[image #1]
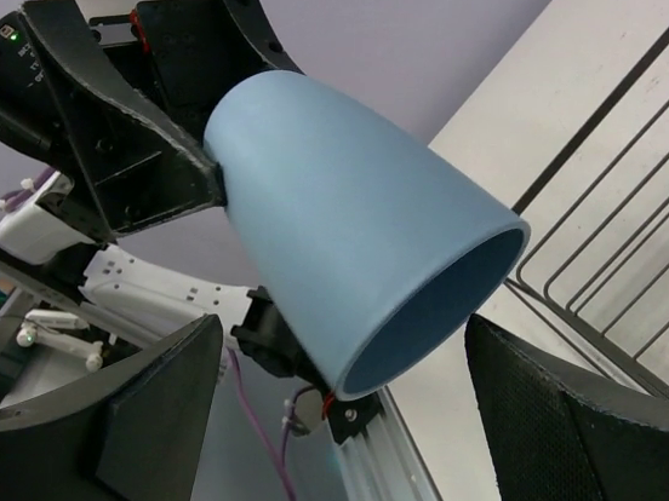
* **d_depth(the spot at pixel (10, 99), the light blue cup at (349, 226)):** 5.6 inches
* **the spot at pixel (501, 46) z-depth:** 29.7 inches
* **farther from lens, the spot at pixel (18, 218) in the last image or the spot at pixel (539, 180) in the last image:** the spot at pixel (18, 218) in the last image
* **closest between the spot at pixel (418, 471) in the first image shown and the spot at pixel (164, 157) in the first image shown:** the spot at pixel (164, 157) in the first image shown
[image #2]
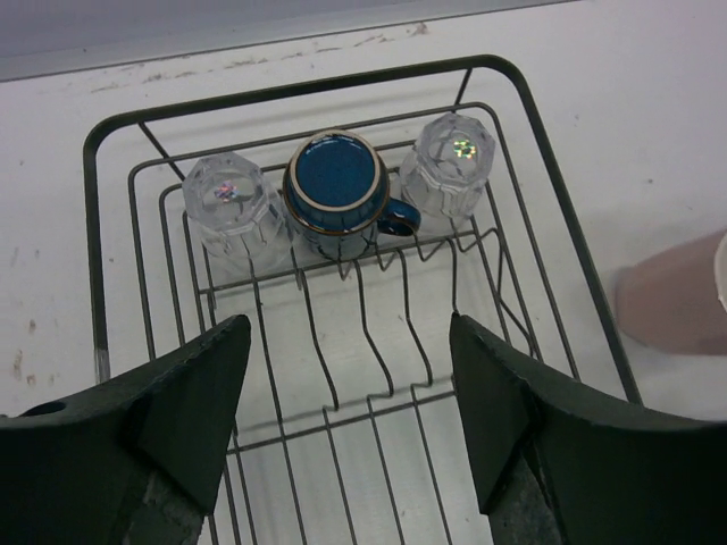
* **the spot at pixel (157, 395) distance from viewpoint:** 3.6 inches
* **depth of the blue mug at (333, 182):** 9.7 inches
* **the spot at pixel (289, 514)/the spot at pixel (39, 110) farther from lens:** the spot at pixel (39, 110)
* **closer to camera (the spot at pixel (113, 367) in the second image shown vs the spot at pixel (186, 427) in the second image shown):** the spot at pixel (186, 427) in the second image shown
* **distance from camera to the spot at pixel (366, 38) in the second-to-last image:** 27.9 inches
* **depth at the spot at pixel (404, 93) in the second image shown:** 14.9 inches
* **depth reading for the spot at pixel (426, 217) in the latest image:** 11.9 inches
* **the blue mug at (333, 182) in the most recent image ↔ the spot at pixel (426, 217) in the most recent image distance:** 3.3 inches
